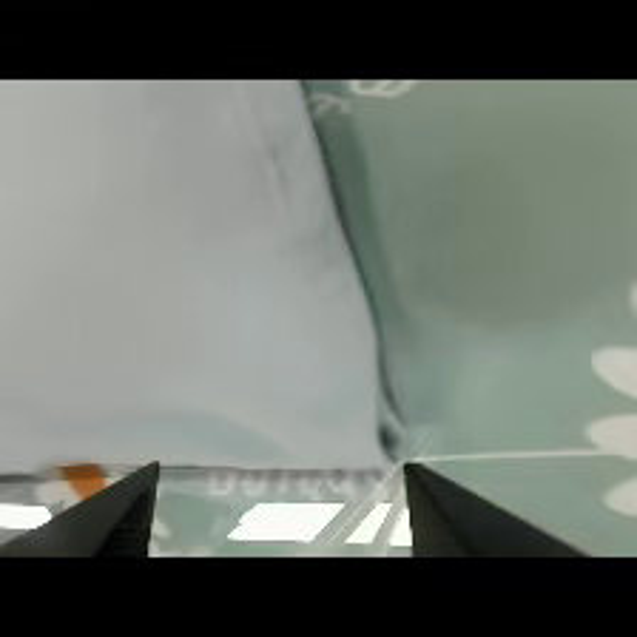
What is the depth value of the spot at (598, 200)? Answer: around 164mm
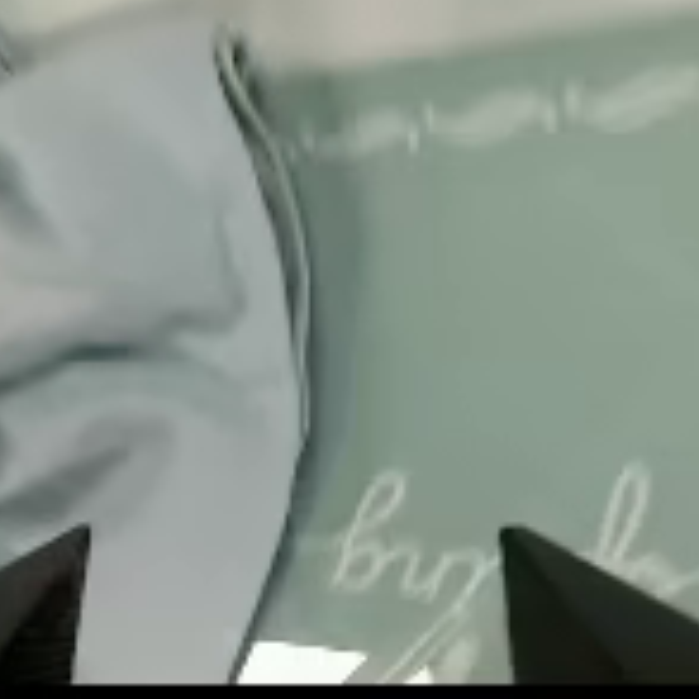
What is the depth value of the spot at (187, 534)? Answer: around 331mm
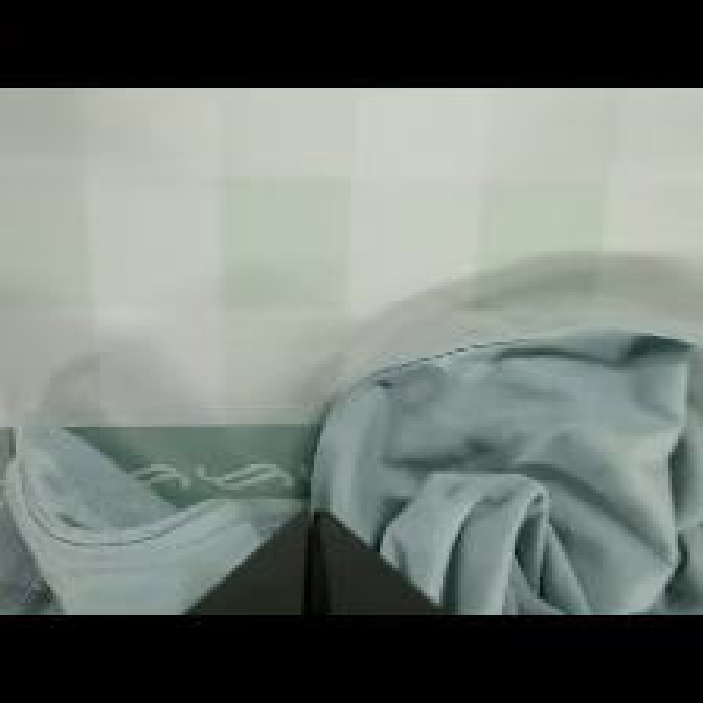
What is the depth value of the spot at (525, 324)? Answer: around 241mm
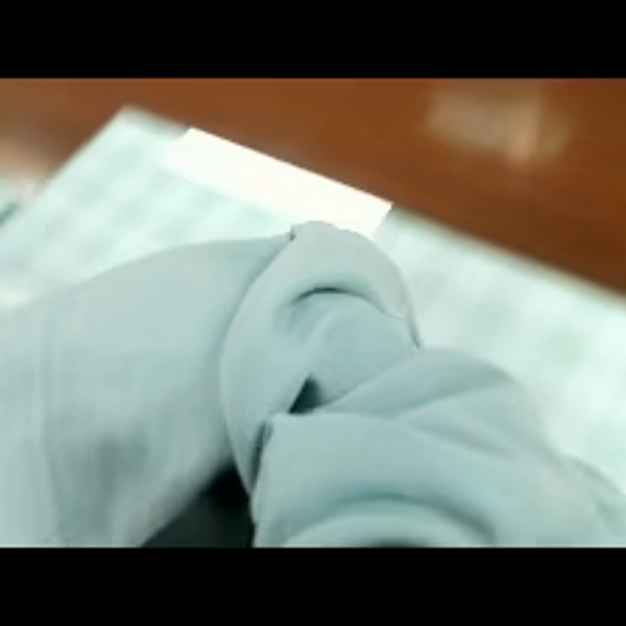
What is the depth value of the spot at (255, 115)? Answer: around 845mm
